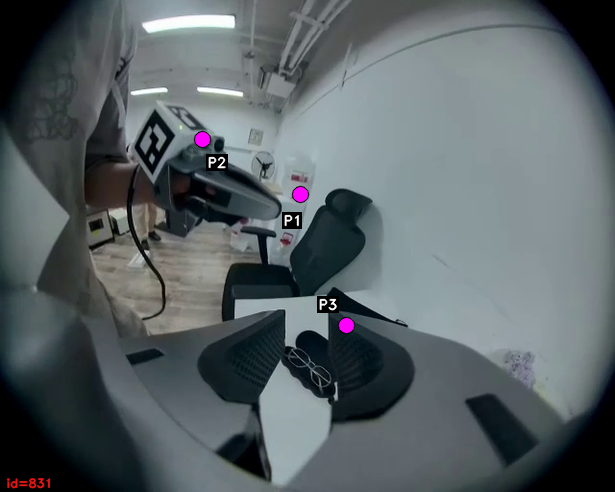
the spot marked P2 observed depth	5.2 inches
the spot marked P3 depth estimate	3.1 inches
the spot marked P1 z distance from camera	55.3 inches
